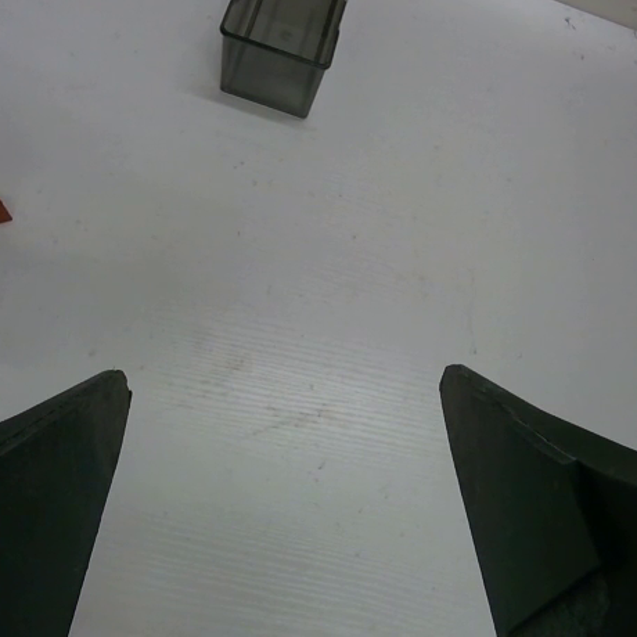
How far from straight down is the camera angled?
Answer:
21 deg
